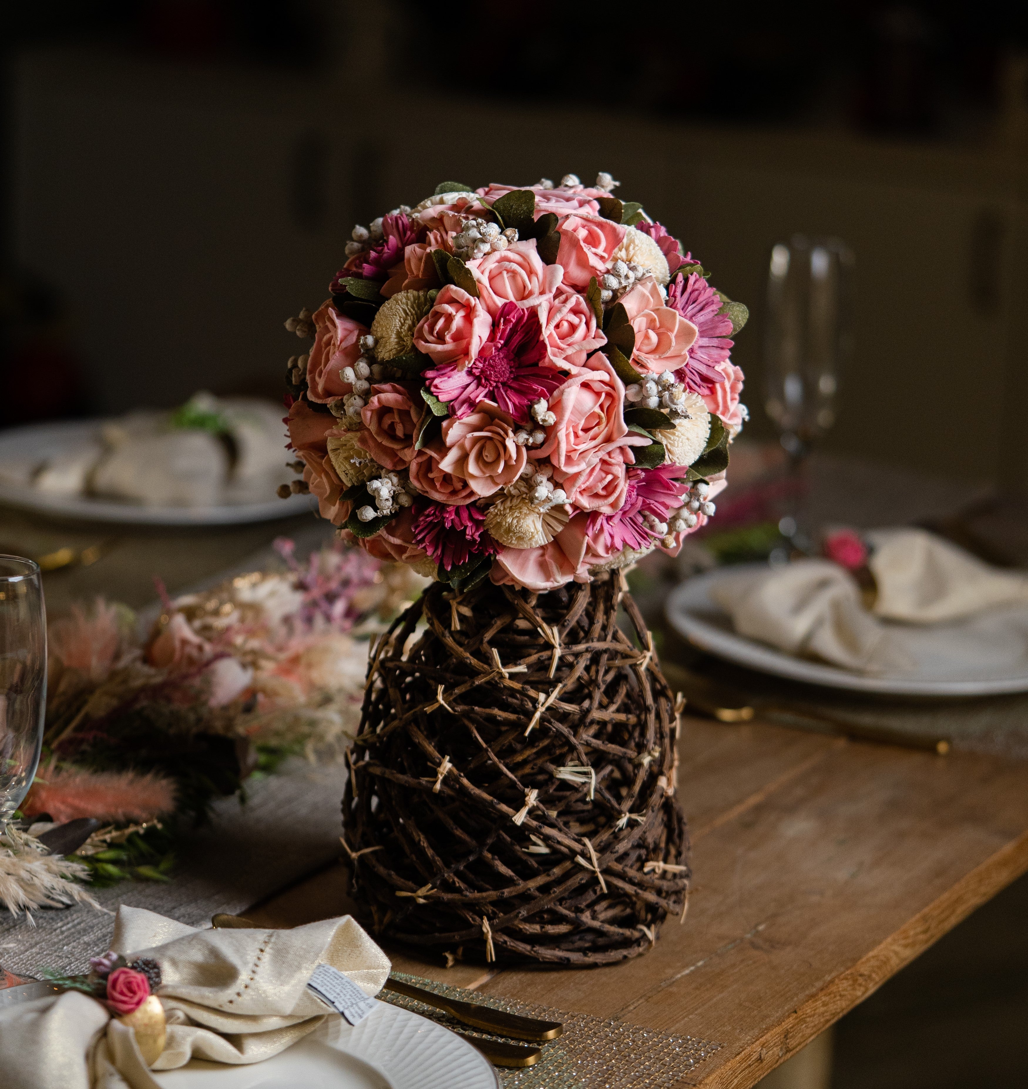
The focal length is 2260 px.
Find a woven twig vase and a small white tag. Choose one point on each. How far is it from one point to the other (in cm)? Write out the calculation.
Woven twig vase: at (516, 777), depth: about 114.2 cm
Small white tag: at (340, 993), depth: about 104.9 cm
Difference across the image: about 12.2 cm
Depth difference = 114.2 - 104.9 = 9.3 cm
Distance = sqrt(difference across the image^2 + depth difference^2) = sqrt(12.2^2 + 9.3^2) = 15.3 cm
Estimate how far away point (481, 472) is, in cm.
107.4
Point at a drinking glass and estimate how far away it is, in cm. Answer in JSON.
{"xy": [806, 352], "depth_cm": 178.5}
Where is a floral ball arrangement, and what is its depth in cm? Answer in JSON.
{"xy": [515, 385], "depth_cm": 107.2}
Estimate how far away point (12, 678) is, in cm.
108.4
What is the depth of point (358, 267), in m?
1.109
